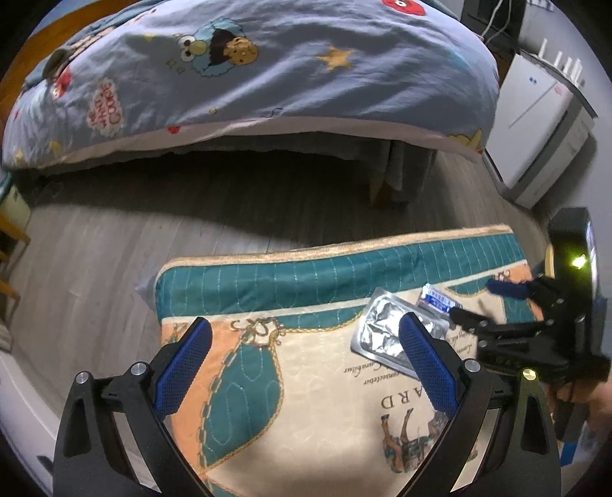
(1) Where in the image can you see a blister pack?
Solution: [383, 329]
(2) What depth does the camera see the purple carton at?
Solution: I don't see any purple carton in this image.
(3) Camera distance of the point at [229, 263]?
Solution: Roughly 23.3 centimetres.
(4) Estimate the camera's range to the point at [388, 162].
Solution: Maybe 40.3 centimetres.
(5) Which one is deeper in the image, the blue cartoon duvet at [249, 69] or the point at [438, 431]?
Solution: The blue cartoon duvet at [249, 69] is farther.
